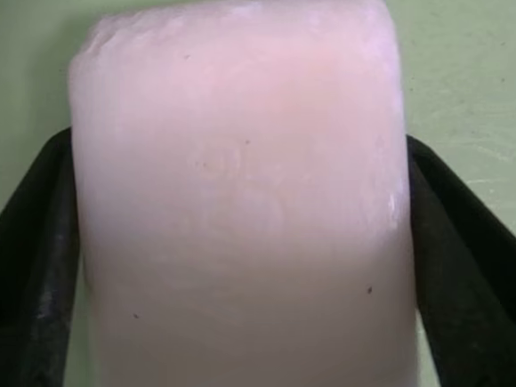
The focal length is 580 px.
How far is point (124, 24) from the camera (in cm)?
9.7
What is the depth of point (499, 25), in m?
0.12
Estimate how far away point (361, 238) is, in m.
0.09
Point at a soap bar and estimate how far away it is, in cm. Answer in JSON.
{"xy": [240, 149], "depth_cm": 9.3}
